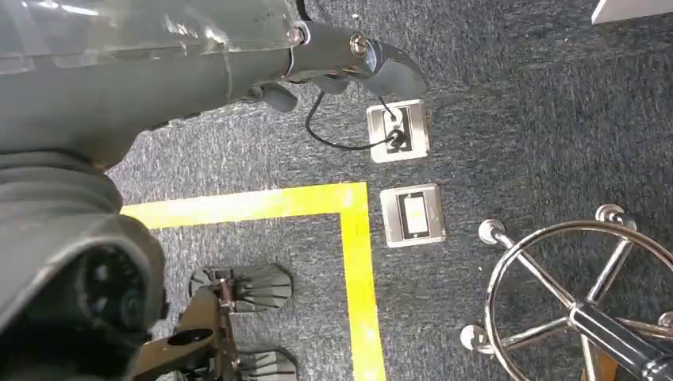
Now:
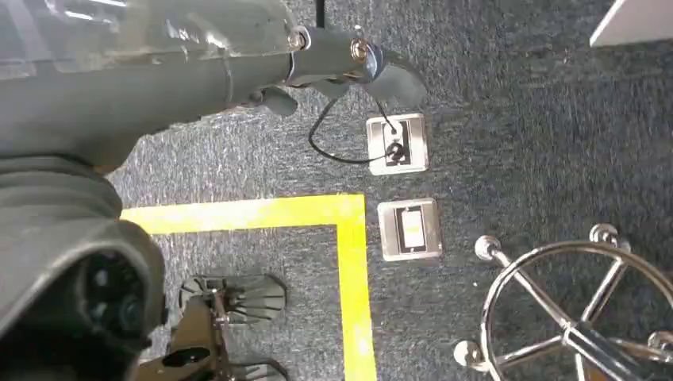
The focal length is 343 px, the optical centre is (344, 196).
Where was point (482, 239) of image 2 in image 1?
[486, 223]
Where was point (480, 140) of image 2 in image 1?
[481, 124]
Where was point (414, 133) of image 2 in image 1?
[414, 119]
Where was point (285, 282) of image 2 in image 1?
[291, 270]
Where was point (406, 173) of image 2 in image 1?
[408, 159]
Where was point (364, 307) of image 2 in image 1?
[370, 294]
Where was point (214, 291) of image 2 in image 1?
[222, 281]
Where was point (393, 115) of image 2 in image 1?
[392, 102]
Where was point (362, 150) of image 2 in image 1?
[363, 138]
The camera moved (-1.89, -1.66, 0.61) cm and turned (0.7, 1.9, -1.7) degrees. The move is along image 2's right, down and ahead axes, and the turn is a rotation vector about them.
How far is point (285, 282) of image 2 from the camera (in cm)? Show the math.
In image 1: (291, 270)
Lens distortion: small
Corrected for the turn = (291, 270) rotated by (-0.7, -1.9, 1.7) degrees = (277, 273)
Shift in y = 273 - 282 = -9 px, too small to triangulate
Estimated depth: about 73.5 cm
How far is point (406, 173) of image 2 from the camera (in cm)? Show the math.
In image 1: (408, 159)
Lens distortion: small
Corrected for the turn = (408, 159) rotated by (-0.7, -1.9, 1.7) degrees = (397, 165)
Shift in x = 397 - 406 = -9 px, too small to triangulate
Estimated depth: about 70.7 cm
